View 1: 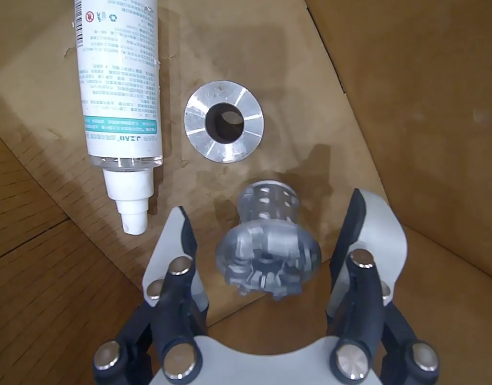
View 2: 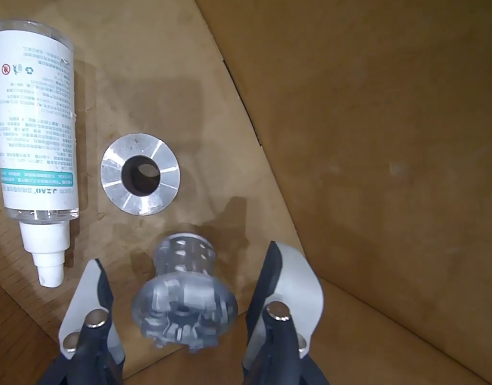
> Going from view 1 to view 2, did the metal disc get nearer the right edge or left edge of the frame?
left edge
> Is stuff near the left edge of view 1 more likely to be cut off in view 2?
yes
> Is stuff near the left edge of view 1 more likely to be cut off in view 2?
yes
